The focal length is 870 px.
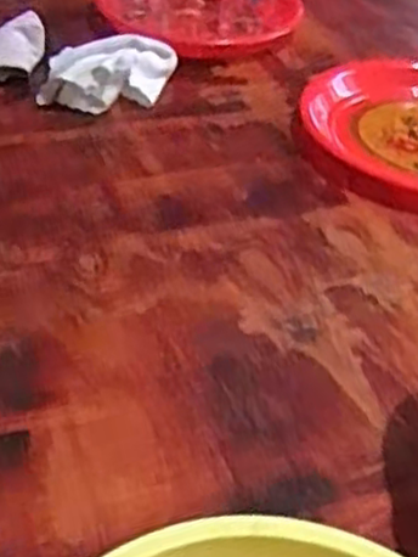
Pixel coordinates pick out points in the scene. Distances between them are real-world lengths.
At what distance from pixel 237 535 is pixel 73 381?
0.19 metres

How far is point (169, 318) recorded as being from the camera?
65.8cm

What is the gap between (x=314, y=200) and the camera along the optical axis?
788 mm

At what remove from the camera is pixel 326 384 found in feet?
2.07

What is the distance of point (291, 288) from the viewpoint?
27.62 inches

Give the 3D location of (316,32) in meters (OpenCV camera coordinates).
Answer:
(0.131, -0.298, 1.037)

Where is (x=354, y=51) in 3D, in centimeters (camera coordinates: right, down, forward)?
(17.1, -26.6, 101.1)

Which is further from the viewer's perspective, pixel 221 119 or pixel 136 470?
pixel 221 119

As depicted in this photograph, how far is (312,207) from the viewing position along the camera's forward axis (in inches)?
30.76

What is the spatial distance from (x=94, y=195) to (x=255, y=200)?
0.15 meters

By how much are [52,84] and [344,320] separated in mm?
393

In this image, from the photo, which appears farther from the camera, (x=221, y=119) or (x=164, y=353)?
(x=221, y=119)

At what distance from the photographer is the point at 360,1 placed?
1199 millimetres

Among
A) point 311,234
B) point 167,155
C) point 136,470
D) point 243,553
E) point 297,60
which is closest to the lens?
point 243,553

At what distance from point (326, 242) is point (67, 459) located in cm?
29.8

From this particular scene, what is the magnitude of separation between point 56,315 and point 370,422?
23.4cm

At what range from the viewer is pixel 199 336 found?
0.65m

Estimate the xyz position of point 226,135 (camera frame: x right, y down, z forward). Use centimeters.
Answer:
(1.8, -14.7, 88.4)

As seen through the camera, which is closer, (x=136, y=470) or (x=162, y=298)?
(x=136, y=470)

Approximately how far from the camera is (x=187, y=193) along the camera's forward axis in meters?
0.79

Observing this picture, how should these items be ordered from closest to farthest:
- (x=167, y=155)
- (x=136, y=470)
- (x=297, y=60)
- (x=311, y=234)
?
1. (x=136, y=470)
2. (x=311, y=234)
3. (x=167, y=155)
4. (x=297, y=60)

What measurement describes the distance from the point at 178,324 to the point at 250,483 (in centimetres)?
14.3

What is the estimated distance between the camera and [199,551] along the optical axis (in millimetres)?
448
